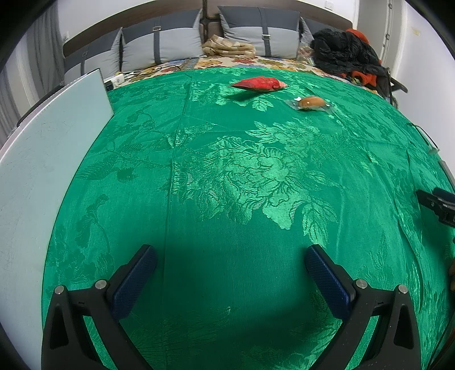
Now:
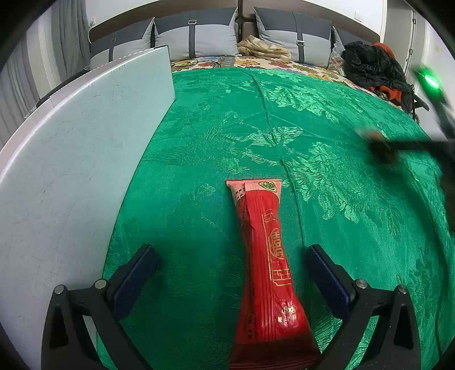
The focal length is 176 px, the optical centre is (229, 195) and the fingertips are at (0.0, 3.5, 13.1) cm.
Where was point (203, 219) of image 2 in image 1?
[96, 224]
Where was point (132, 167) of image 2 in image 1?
[65, 184]
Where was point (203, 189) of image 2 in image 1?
[101, 199]
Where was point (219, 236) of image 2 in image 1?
[103, 238]
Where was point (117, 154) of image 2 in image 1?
[49, 177]
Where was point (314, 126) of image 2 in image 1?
[232, 119]
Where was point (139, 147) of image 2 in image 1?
[70, 166]
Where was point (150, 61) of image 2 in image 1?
[78, 90]
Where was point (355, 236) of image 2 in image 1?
[237, 240]
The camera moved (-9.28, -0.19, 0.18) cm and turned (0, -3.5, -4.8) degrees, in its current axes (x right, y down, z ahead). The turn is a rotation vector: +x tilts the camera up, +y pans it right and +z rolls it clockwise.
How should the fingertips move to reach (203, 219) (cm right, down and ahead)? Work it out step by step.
Same point in image 1: (96, 224)
Lens distortion: too large to triangulate
Depth: about 12.7 cm
Right of the camera = (x - centre x) * depth / focal length = (203 - 229) * 12.7 / 176 = -1.9 cm
Down from the camera = (y - centre y) * depth / focal length = (219 - 195) * 12.7 / 176 = 1.7 cm
From the fingertips = (right, down, depth) - fingertips = (-1.9, 1.7, 12.7) - (0.0, 3.5, 13.1) = (-1.9, -1.8, -0.4) cm
Would the fingertips close on that exact spot? maybe
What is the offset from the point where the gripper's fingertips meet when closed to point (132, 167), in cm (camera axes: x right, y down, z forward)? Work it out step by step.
Same point in image 1: (65, 184)
Lens distortion: too large to triangulate
Depth: about 15.0 cm
Right of the camera: about -9.5 cm
Down from the camera: about -2.7 cm
From the fingertips = (right, down, depth) - fingertips = (-9.5, -2.7, 15.0) - (0.0, 3.5, 13.1) = (-9.5, -6.2, 1.9) cm
Would the fingertips close on that exact spot? no
